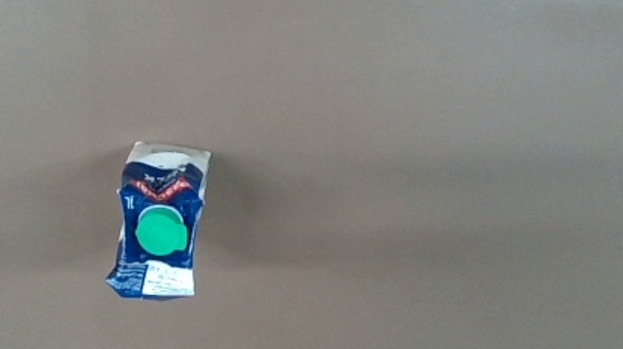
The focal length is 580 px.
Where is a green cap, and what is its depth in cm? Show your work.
Pixel: (160, 233)
Edges: (136, 230), (185, 230)
Span in the image = 185 - 136 = 49 px
True span ≈ 3.4 cm
Distance from the camera = focal length × true span / span in the image = 580 × 3.4 / 49 = 40.2 cm
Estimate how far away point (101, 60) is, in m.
0.560
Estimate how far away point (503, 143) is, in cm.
58.5
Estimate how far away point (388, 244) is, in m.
0.604
